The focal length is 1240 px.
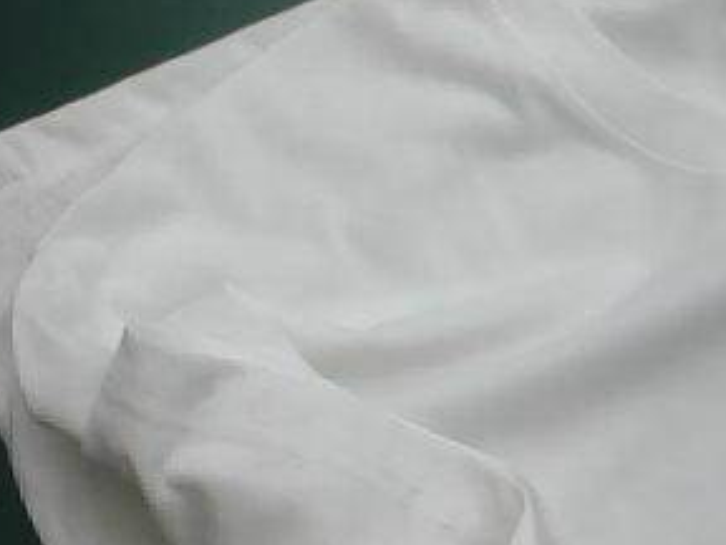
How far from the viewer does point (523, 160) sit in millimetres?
380

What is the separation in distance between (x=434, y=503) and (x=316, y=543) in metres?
0.036

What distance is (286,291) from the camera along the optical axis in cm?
37.3

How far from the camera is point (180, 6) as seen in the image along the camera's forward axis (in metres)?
0.396

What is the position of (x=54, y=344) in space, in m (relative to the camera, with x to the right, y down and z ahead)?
(-0.090, 0.021, 0.364)

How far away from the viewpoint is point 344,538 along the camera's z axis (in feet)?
1.160

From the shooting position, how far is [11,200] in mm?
383

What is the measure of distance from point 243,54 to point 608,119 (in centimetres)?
11.5

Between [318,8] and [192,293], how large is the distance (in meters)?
0.099

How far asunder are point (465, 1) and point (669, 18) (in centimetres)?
6.3

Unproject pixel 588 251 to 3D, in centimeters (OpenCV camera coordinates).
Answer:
(6.8, -0.6, 37.2)

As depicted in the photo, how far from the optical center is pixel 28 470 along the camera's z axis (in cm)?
36.2

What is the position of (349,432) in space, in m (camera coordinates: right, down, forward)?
(-0.004, 0.047, 0.361)

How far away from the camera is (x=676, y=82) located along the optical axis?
0.384m

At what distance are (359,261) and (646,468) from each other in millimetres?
104

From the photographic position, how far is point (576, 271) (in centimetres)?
37.1

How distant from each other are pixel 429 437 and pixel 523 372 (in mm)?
34

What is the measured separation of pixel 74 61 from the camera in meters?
0.393
